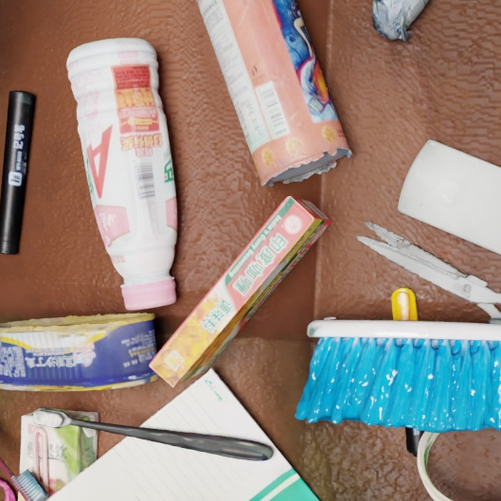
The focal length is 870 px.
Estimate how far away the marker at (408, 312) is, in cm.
62.9
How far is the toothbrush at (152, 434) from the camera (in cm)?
64.3
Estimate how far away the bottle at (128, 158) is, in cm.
65.6
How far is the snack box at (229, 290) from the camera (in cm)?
62.8
